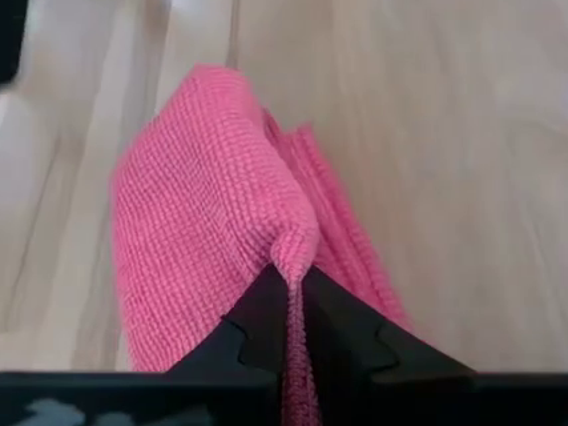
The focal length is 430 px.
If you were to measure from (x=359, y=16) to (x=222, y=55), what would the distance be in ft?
0.22

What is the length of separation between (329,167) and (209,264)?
52 mm

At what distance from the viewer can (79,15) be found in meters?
0.29

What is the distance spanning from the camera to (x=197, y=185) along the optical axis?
135 mm

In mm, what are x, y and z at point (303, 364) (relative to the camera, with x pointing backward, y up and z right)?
(-92, -32, 4)

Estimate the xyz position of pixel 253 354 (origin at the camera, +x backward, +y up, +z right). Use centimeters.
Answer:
(-6.2, -2.0, -0.5)

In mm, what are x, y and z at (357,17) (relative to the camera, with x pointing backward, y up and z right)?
(-176, 79, 29)

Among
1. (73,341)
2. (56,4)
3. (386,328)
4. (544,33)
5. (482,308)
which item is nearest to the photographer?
(386,328)

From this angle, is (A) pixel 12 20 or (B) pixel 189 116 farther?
(B) pixel 189 116

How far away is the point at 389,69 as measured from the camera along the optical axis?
158 mm

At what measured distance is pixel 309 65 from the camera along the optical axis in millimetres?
176

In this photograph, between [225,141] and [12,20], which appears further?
[225,141]

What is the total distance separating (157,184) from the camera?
0.475ft

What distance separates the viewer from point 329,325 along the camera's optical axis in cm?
7.5

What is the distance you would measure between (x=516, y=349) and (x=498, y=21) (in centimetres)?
10.5

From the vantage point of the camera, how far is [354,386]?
2.50 inches

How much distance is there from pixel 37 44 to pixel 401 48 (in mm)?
279

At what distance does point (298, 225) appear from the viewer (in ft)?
0.37

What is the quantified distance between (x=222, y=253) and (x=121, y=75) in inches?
6.26

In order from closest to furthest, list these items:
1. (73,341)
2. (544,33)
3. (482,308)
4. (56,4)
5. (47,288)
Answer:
(482,308)
(544,33)
(73,341)
(47,288)
(56,4)

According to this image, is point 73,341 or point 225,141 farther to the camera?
point 73,341

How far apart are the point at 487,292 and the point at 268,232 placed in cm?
5.8

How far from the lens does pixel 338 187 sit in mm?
142
